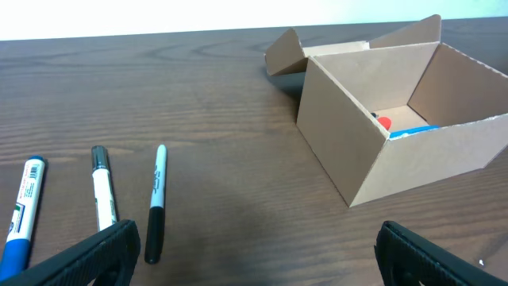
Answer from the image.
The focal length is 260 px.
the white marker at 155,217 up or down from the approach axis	down
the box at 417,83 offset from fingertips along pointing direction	0.293 m
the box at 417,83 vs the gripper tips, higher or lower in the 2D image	higher
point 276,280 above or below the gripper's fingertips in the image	below
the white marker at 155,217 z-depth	0.236 m
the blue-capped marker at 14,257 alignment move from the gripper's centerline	left by 0.190 m, down by 0.098 m
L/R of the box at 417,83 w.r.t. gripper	right
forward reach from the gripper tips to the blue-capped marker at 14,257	0.071 m
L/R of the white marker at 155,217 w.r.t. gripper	left
